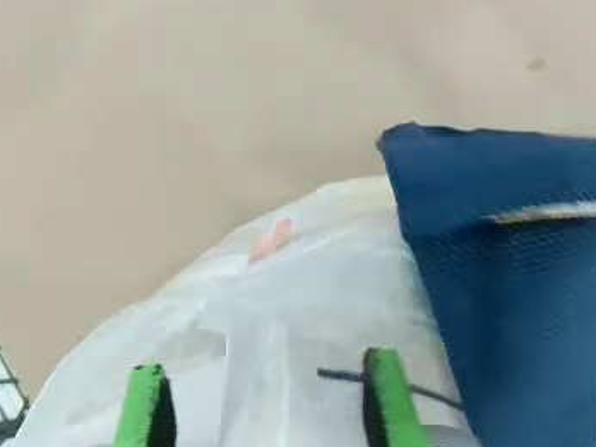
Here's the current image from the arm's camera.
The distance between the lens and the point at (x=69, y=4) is 41.6 centimetres.
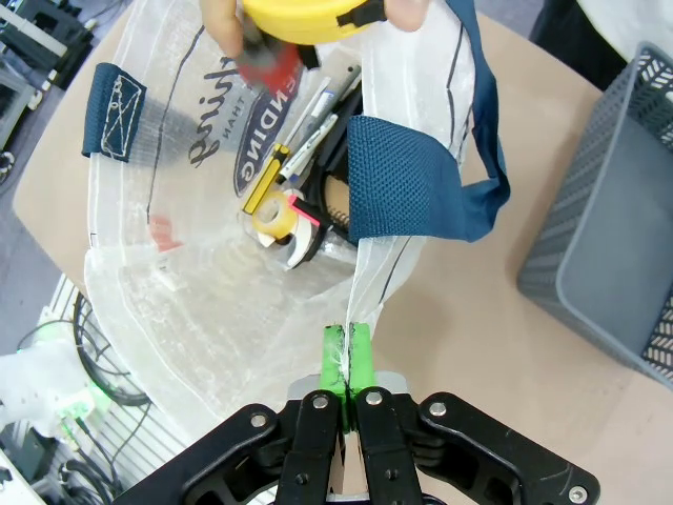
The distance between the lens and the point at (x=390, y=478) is 7.6 centimetres.
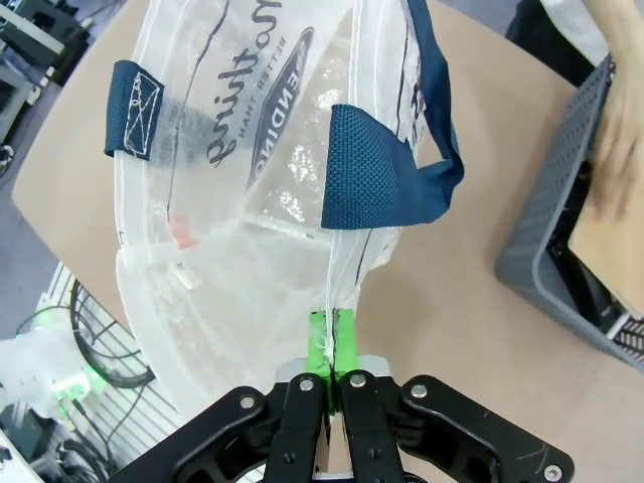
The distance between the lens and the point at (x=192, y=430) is 8.4 centimetres.
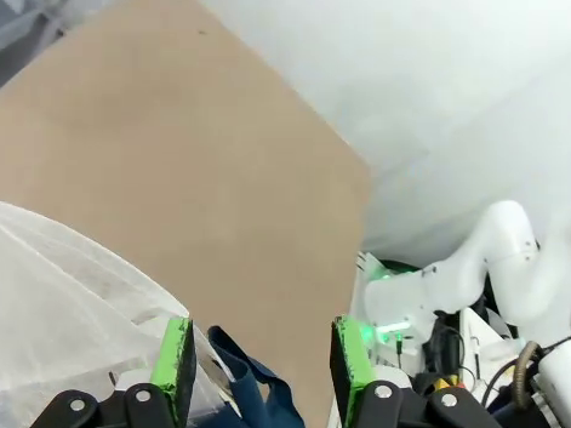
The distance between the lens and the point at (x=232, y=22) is 141.1 centimetres.
